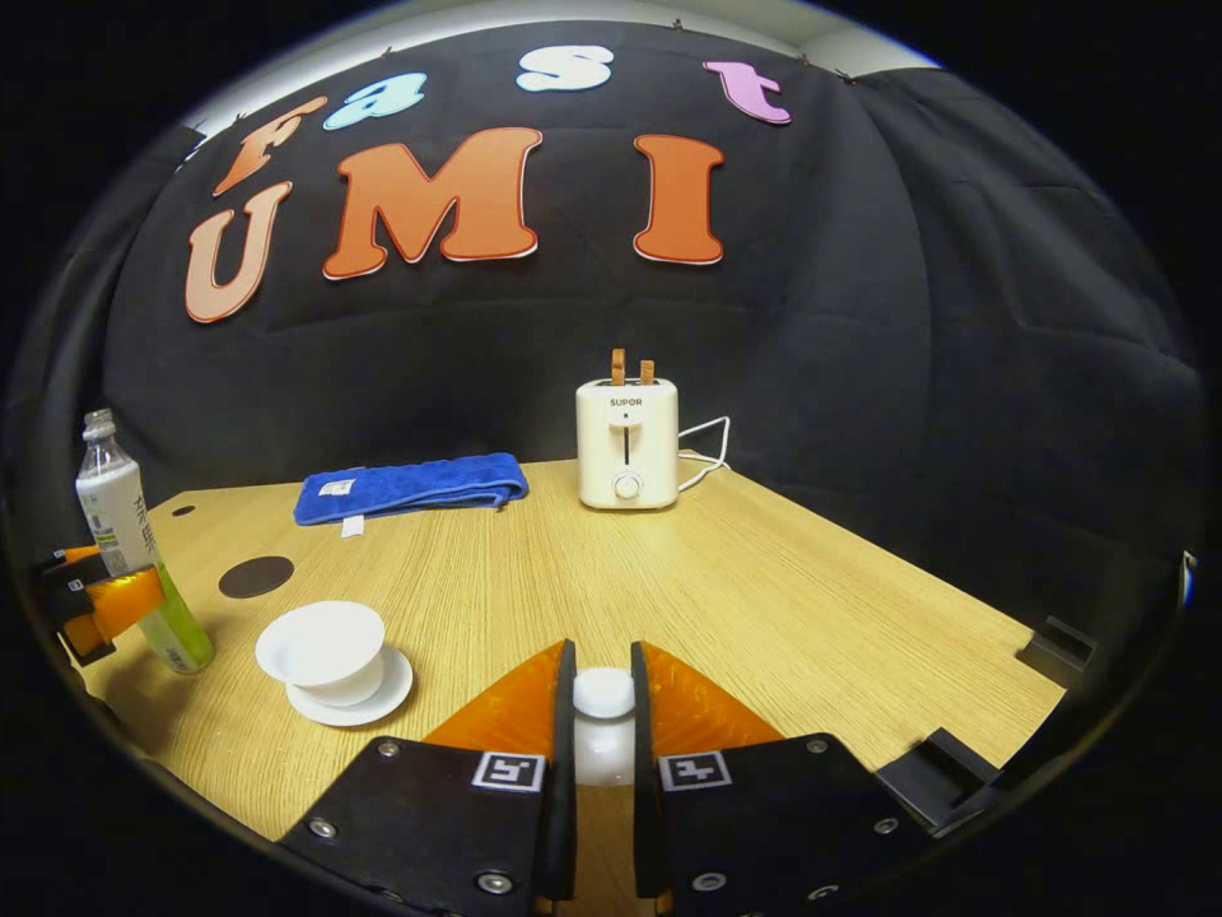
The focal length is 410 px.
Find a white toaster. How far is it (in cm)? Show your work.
Location: (625, 412)
Endpoints: (578, 443), (677, 443)
Size in pixels = 677 - 578 = 99 px
Actual size ≈ 12.5 cm
Distance from the camera = focal length * actual size / size in pixels = 410 * 12.5 / 99 = 51.8 cm
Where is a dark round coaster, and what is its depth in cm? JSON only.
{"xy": [257, 575], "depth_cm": 32.2}
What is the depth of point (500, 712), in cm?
9.0
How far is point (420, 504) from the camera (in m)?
0.54
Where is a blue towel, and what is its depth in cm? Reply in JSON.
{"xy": [477, 479], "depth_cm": 58.3}
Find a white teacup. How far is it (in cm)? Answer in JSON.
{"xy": [325, 670], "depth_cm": 16.3}
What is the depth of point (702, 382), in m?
0.79
